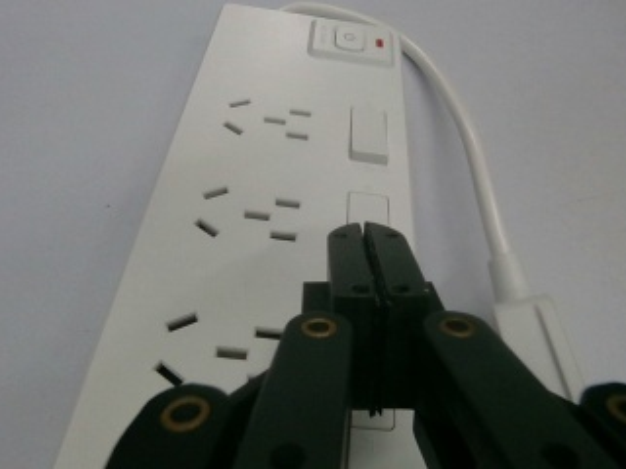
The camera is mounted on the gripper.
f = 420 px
### Straight-line distance, the strip located at (247, 206) to point (411, 172) in meters? Round it. Leave out the unit.
0.08

### How far is the red light located at (378, 42) from where the picture was taken in meters? Round it. Leave out the unit.
0.19

### Checking: how far is the square switch located at (368, 133) from my camera right now in meters? Round it. Leave out the unit.
0.16

### What is the direct line distance between the red light located at (378, 42) and point (372, 342) in meters? Round it. Leave out the unit.
0.16

### Which is farther away in this picture, the strip located at (247, 206) or point (77, 419)?
strip located at (247, 206)

### From the camera, how far is point (372, 342) in meters? Round it. Leave out the unit.
0.08

### Which has the larger depth value, point (546, 194) or point (249, 315)?
point (546, 194)

### Looking at this photo, is point (147, 32) or point (476, 157) farther from where the picture was taken?
point (147, 32)

